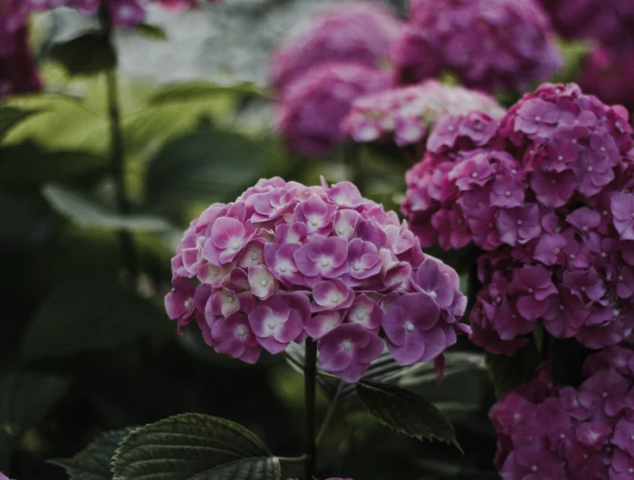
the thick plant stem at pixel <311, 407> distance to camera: 66 centimetres
